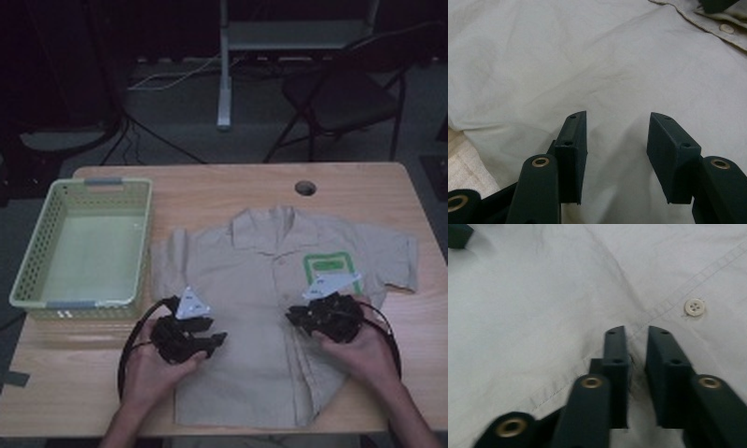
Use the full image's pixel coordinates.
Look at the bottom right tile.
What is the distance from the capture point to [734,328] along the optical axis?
0.118 metres

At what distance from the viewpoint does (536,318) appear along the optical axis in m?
0.127

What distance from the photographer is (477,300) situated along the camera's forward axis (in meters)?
0.135

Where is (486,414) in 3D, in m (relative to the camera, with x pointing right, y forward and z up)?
(-0.045, 0.096, -0.031)

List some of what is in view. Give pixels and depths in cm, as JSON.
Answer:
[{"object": "shirt", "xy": [520, 305], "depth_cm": 13.2}]

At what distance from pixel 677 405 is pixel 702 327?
60 millimetres

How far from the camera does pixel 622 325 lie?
10.5 cm

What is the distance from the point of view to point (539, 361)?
0.381ft

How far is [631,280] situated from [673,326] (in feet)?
0.130

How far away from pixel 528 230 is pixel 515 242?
0.042ft

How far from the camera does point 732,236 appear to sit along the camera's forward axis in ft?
0.482

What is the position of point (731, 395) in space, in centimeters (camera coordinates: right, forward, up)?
(3.7, 6.2, -1.6)

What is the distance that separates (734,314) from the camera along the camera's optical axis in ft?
0.398

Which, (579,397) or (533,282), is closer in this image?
(579,397)

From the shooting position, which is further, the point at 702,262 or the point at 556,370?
the point at 702,262

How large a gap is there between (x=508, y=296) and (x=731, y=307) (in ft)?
0.410

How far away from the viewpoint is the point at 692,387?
6.7 cm

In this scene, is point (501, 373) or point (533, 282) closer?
point (501, 373)
